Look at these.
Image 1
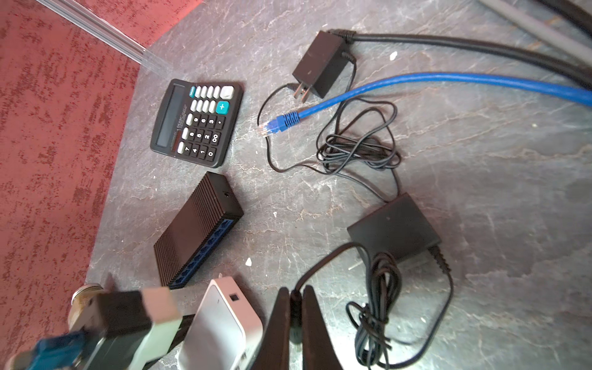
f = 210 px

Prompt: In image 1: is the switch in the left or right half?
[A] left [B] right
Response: [A] left

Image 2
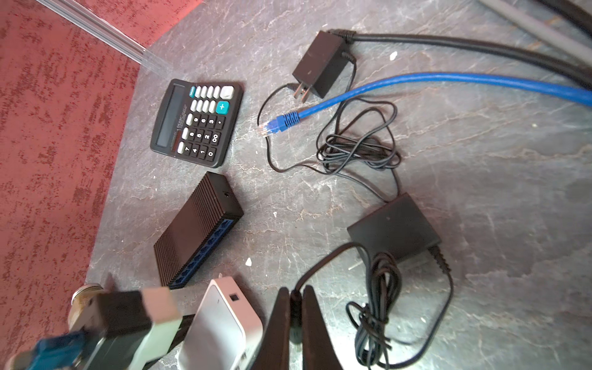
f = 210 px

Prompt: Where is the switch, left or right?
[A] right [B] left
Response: [B] left

